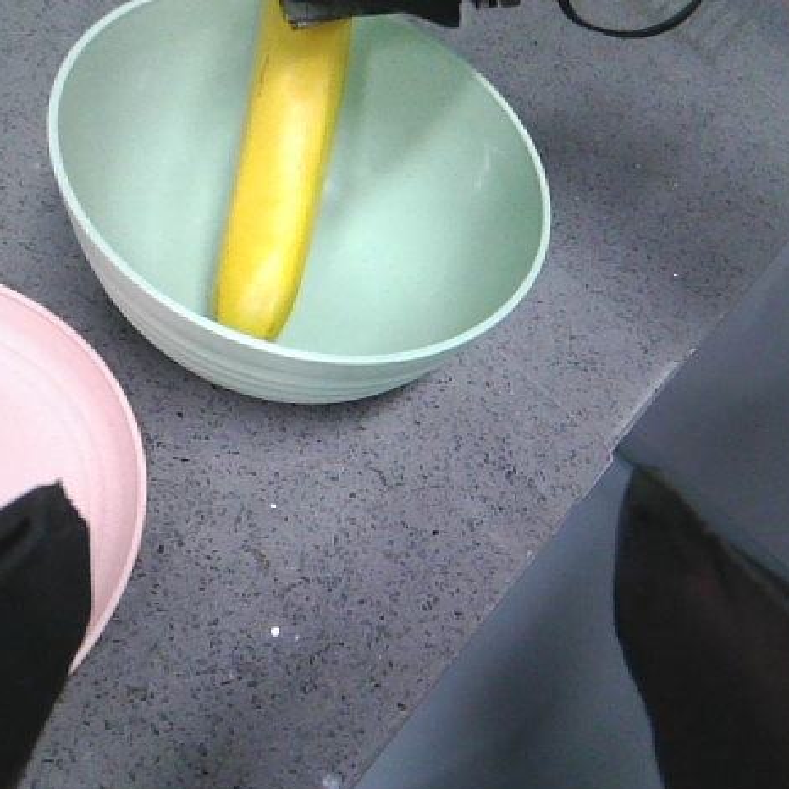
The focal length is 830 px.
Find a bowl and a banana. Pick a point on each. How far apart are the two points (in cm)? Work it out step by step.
Bowl: at (430, 237), depth ~ 39.7 cm
Banana: at (298, 80), depth ~ 35.6 cm
Offset in the image plane ~ 8.5 cm
Depth offset = 39.7 - 35.6 = 4.1 cm
Distance = sqrt(offset in the image plane**2 + depth offset**2) = sqrt(8.5**2 + 4.1**2) = 9.4 cm
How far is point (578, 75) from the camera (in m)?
0.571
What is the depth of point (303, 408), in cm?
37.1
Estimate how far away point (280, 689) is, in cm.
30.6
